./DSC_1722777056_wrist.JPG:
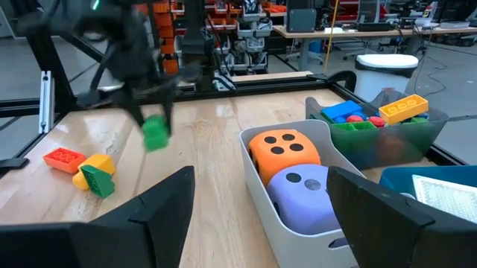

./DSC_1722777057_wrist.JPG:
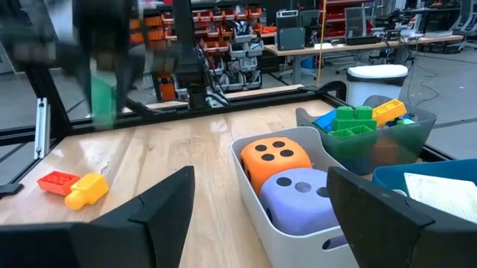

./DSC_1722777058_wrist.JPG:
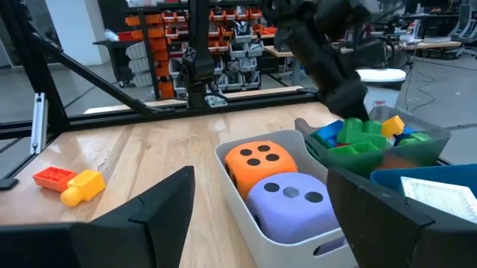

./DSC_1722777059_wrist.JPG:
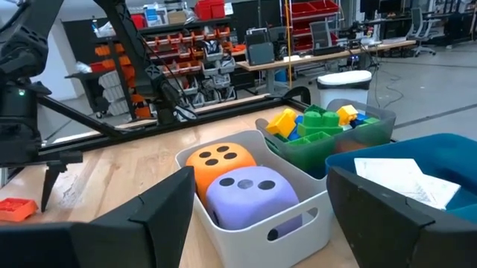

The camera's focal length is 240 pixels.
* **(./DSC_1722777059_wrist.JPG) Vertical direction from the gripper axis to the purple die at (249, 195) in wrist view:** down
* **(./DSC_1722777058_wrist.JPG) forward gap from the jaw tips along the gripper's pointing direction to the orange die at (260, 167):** 0.16 metres
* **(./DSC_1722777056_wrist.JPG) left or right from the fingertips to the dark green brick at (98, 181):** left
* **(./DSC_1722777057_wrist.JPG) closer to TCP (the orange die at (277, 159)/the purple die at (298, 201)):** the purple die
